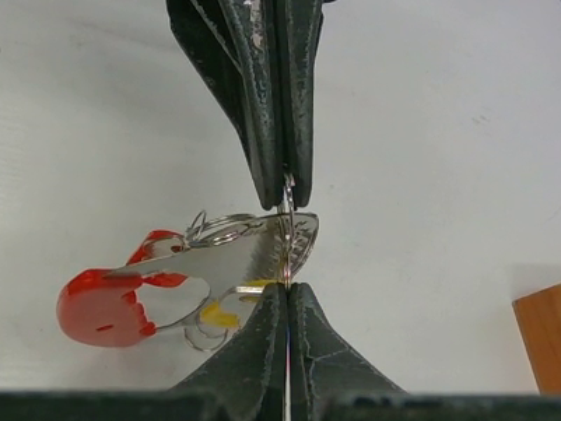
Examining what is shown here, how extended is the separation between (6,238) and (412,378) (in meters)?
0.242

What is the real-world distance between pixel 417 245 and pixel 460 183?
89mm

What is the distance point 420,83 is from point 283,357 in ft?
1.402

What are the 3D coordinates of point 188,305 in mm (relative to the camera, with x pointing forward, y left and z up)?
(285, 48, -50)

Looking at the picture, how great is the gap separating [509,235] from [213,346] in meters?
0.285

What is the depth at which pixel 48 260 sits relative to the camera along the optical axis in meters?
0.262

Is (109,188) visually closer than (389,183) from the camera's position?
Yes

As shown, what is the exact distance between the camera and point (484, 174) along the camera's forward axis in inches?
18.42

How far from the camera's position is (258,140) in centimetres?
14.1

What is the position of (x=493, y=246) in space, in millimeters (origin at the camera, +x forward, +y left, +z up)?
(432, -171, -29)

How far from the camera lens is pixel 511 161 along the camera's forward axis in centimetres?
49.8

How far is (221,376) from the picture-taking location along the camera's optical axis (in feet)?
0.269

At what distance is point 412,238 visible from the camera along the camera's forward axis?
0.390 meters

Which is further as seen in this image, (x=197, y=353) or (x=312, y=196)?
(x=312, y=196)

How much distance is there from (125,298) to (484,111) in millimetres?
432

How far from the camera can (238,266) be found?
0.547ft

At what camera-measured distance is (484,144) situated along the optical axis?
48.7cm

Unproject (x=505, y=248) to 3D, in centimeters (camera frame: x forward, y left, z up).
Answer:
(43.8, -18.4, -3.1)

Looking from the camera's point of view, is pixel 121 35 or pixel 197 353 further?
pixel 121 35

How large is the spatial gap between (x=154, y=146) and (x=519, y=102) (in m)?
0.401

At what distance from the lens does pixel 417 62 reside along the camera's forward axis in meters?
0.493

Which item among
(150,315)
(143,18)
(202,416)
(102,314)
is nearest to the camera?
(202,416)

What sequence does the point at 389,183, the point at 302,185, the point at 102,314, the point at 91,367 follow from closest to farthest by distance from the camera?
the point at 302,185 → the point at 102,314 → the point at 91,367 → the point at 389,183
